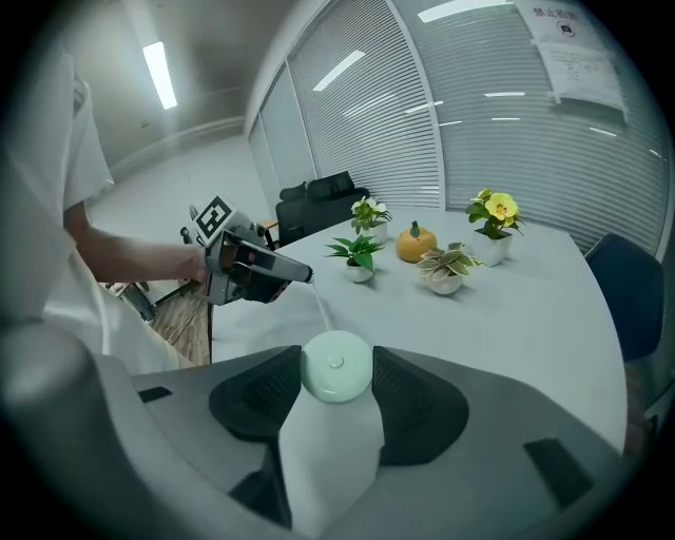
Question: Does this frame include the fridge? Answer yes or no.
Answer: no

